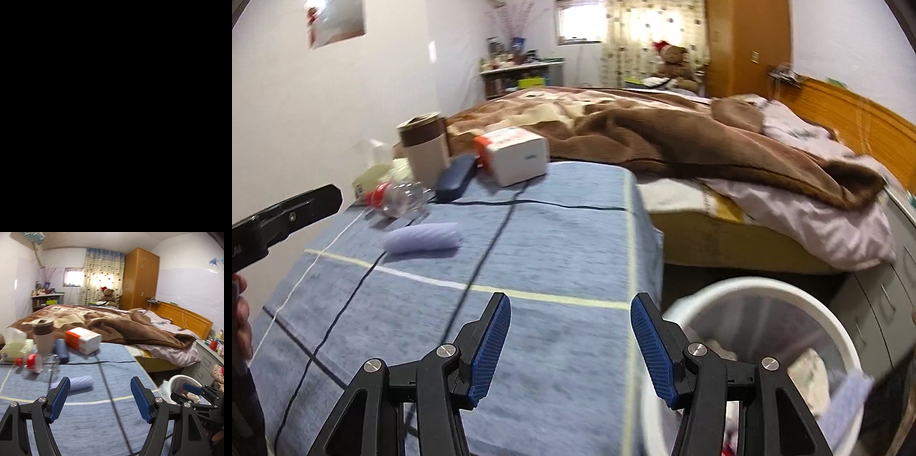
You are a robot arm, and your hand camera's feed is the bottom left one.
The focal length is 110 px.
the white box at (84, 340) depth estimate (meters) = 0.380
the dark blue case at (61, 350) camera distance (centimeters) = 37.7
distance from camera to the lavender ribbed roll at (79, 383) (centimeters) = 25.4
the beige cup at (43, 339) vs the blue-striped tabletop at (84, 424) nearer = blue-striped tabletop
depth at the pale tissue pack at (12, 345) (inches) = 11.7
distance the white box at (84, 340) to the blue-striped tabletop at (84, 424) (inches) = 10.9
